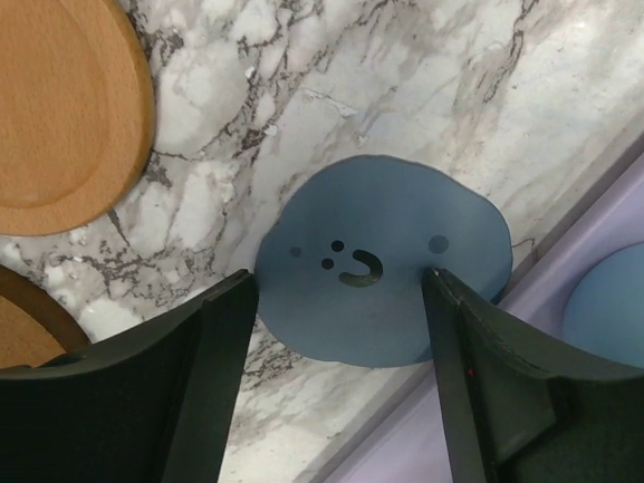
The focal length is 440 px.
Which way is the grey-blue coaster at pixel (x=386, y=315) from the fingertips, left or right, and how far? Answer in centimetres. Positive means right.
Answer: 1.6
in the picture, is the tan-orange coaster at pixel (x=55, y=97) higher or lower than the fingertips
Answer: higher
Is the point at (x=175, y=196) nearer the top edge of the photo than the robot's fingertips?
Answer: yes
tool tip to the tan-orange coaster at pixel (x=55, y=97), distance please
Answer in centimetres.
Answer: 9.9
